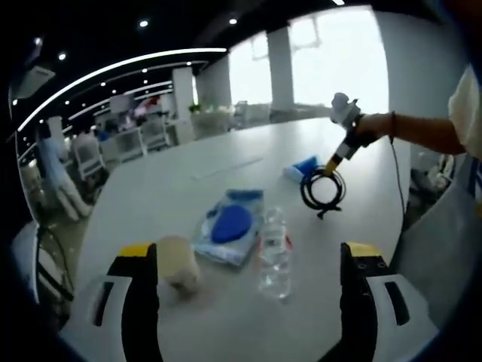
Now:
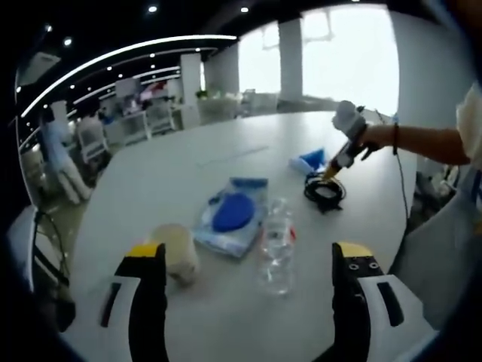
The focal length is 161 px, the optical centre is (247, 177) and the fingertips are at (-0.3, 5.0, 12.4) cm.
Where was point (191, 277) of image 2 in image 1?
[194, 287]
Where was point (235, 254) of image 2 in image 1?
[234, 263]
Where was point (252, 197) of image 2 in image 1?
[248, 208]
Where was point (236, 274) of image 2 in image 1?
[236, 281]
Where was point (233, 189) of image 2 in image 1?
[229, 202]
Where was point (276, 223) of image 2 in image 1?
[273, 231]
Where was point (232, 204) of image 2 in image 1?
[229, 216]
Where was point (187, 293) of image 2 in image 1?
[191, 303]
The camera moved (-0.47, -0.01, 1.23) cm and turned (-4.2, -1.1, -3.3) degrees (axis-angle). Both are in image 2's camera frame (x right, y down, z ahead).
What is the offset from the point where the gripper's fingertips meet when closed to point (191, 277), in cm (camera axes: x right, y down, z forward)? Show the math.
In image 1: (194, 287)
Lens distortion: too large to triangulate
Depth: about 19.4 cm
Right of the camera: about -8.3 cm
Down from the camera: about 15.0 cm
Offset = (right, down, depth) - fingertips = (-8.3, 15.0, 19.4) - (-0.3, 5.0, 12.4) = (-8.0, 10.0, 7.0) cm
Between the fingers? no
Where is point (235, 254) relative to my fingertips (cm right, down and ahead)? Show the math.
In image 1: (234, 263)
Lens distortion: small
Corrected for the turn = (234, 263) rotated by (4.2, 1.1, 3.3) degrees = (233, 248)
Shift in y = 248 - 254 = -6 px, too small to triangulate
Depth: about 22.7 cm
Right of the camera: about -1.8 cm
Down from the camera: about 12.0 cm
Offset = (right, down, depth) - fingertips = (-1.8, 12.0, 22.7) - (-0.3, 5.0, 12.4) = (-1.5, 7.0, 10.3) cm
Between the fingers? no
